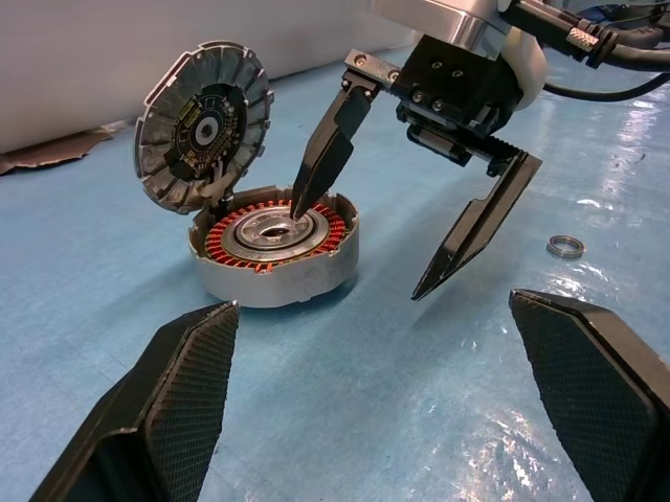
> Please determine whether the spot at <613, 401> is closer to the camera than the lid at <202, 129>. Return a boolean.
True
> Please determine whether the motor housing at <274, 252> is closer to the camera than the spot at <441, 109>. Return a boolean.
False
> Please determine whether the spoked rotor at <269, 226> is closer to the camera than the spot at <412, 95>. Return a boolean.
False
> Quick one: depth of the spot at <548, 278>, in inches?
I'd estimate 9.2in.
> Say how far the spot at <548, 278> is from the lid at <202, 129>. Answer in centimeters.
About 20.7cm, straight-line.
